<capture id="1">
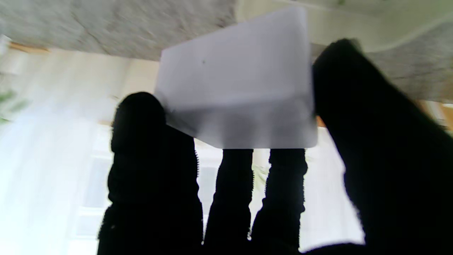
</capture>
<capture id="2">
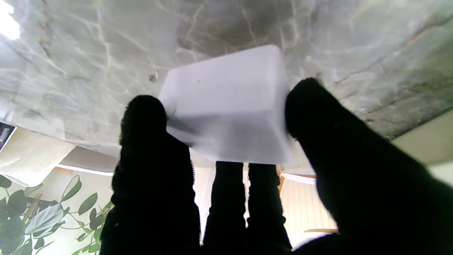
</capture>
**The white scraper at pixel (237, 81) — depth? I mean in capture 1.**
Approx. 0.076 metres.

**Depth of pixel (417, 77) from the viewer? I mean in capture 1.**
Approx. 0.424 metres.

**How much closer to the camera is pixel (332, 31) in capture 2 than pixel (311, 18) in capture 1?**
0.173 metres.

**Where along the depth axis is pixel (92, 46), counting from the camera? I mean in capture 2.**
Approx. 0.110 metres.

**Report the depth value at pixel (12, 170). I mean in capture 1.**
Approx. 0.345 metres.

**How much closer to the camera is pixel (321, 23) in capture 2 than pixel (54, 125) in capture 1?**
0.303 metres.

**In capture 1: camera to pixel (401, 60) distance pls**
Approx. 0.362 metres.

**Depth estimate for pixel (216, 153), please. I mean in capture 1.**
Approx. 0.430 metres.

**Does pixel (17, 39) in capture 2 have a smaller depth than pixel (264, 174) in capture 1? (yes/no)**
Yes.

